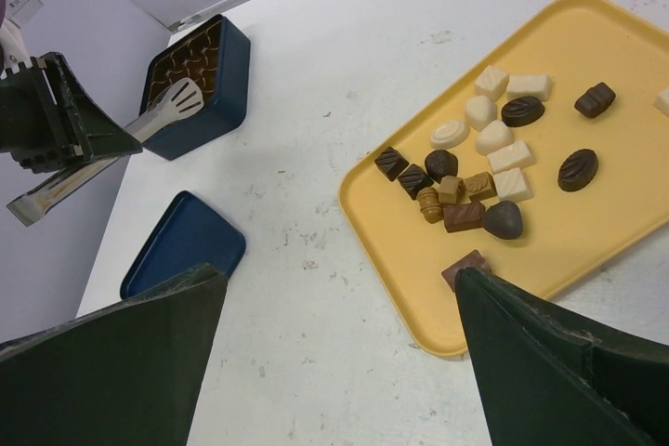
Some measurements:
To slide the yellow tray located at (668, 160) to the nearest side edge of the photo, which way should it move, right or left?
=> right
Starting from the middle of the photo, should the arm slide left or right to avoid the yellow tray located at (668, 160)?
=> left
